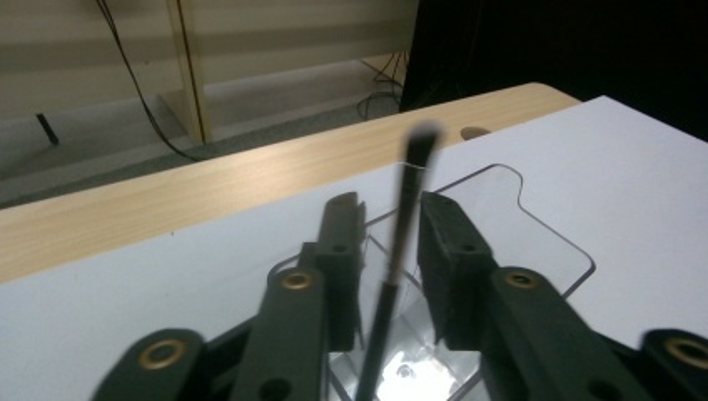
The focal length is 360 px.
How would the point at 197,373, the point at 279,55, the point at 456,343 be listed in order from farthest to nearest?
the point at 279,55 > the point at 456,343 > the point at 197,373

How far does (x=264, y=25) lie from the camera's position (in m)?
1.294

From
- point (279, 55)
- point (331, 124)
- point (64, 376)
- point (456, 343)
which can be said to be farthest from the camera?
point (331, 124)

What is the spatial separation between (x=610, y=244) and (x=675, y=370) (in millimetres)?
287

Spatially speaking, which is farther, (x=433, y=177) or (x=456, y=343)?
(x=433, y=177)

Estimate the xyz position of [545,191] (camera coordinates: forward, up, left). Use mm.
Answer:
(336, 8, -179)

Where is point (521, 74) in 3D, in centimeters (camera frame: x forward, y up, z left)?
(120.5, 42.1, -56.6)

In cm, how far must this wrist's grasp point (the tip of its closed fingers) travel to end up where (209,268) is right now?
15.8

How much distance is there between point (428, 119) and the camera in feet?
1.486

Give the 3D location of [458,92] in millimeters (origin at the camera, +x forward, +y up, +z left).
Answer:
(1501, 446, -439)

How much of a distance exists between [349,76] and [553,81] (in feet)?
4.026

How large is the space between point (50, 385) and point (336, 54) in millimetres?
1584

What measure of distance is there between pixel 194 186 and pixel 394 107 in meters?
1.680

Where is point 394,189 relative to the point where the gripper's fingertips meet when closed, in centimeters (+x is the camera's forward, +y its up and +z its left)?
(19.4, 1.5, -2.5)

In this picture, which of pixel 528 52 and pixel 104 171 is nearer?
pixel 528 52

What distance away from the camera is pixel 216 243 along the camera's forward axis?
0.796 ft

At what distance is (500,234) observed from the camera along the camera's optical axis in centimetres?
18.1

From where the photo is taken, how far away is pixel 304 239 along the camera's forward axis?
0.253 metres

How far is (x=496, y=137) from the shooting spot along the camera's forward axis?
0.400m

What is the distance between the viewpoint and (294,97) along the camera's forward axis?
5.984 ft

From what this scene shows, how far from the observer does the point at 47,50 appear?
0.954 meters

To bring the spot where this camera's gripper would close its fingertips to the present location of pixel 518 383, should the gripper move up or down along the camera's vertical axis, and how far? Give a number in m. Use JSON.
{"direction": "down", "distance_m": 0.025}

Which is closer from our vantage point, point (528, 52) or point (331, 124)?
point (528, 52)

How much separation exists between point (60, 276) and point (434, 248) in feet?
0.751

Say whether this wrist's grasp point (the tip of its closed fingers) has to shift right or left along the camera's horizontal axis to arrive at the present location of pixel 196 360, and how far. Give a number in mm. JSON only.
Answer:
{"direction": "left", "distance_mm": 35}

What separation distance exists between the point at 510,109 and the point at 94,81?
114.9 centimetres

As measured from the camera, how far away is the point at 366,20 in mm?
1565
